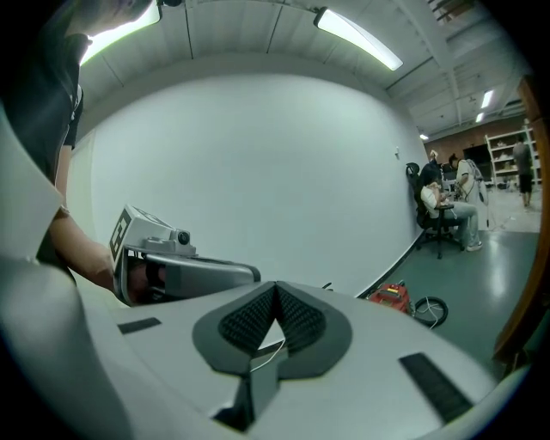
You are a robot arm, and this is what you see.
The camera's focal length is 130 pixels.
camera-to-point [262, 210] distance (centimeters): 74.6
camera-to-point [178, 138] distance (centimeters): 61.2
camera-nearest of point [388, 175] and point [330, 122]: point [330, 122]
